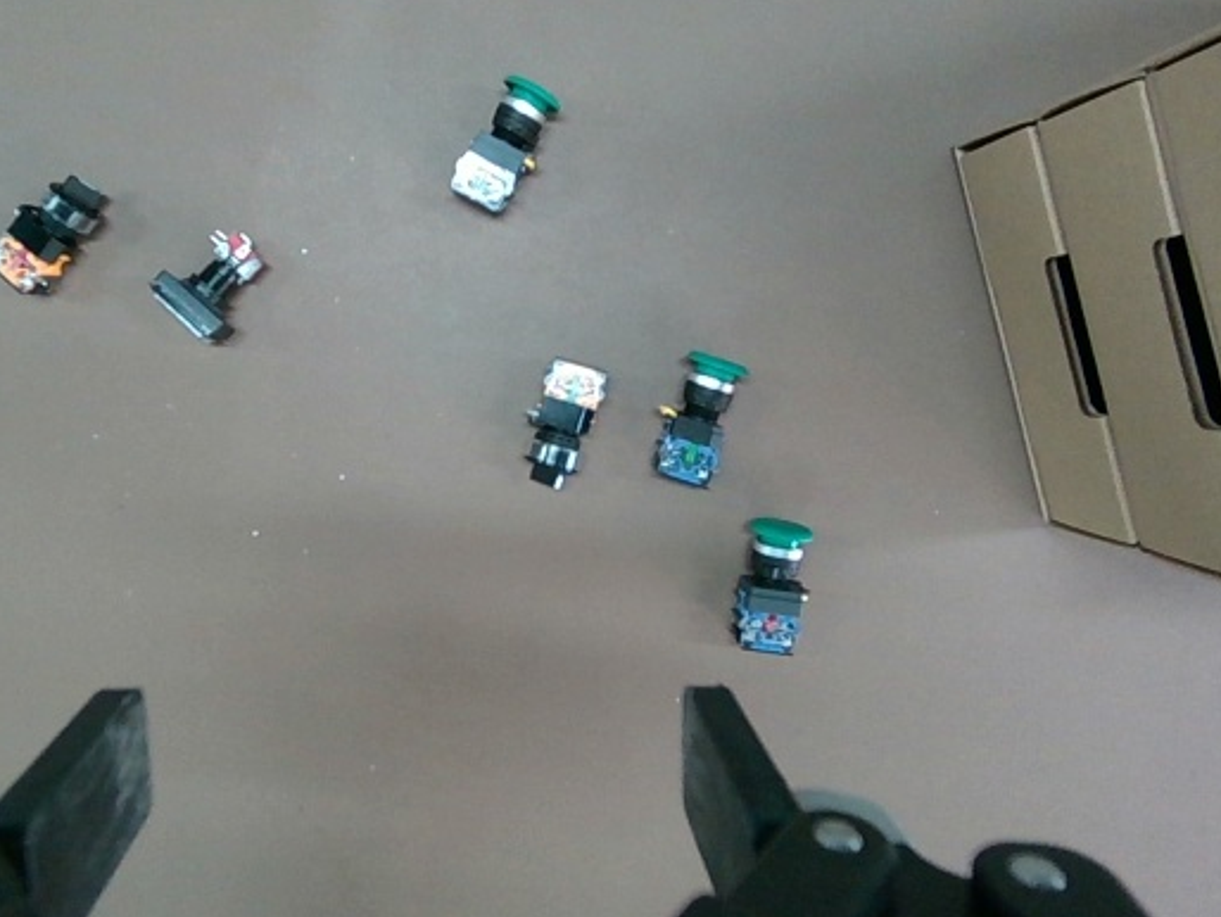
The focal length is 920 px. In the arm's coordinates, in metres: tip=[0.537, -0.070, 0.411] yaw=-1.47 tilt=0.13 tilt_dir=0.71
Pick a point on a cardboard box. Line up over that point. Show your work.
Cardboard box: at (1136, 326)
Where the gripper would land: (501, 474)
Gap right in the picture ≈ 0.309 m
Gap up in the picture ≈ 0.082 m
Picture right, in the arm's axes = (cos(yaw), sin(yaw)) = (cos(-1.47), sin(-1.47)) = (0.101, -0.995)
Picture up, in the arm's axes = (-sin(yaw), cos(yaw)) = (0.995, 0.101)
Move = gap right * picture right + gap up * picture up = 0.309 * (0.101, -0.995) + 0.082 * (0.995, 0.101) = (0.113, -0.299) m
New position = tip + move = (0.537, -0.070) + (0.113, -0.299) = (0.650, -0.369) m
Length of the move = sqrt(0.113^2 + (-0.299)^2) = 0.320 m
Lined up before the move (within 0.02 m)? 0.320 >= 0.02, so no
